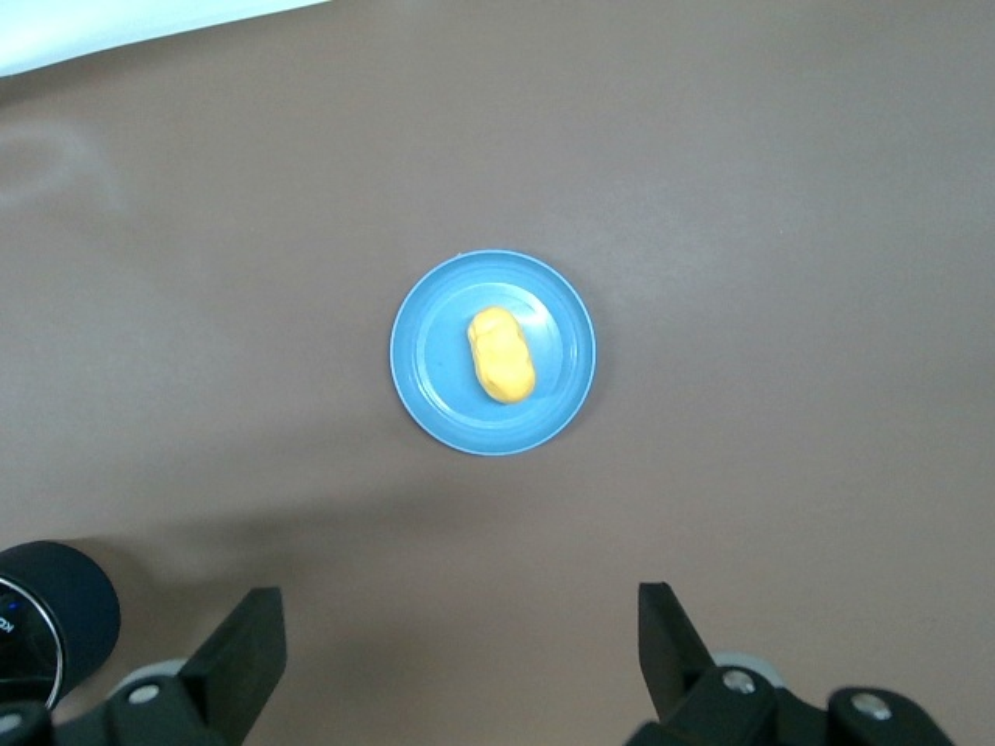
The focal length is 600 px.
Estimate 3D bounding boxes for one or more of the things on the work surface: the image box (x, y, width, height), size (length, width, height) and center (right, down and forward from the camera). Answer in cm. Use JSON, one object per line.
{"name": "blue plate", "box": [390, 250, 205, 205], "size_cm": [19.2, 19.2, 1.6], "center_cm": [-0.5, -1.9, 58.6]}

